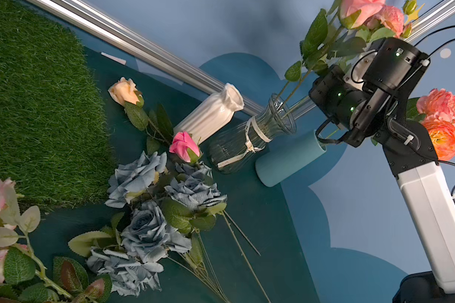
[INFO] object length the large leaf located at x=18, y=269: 3.4 centimeters
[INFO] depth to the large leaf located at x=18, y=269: 24.5 centimeters
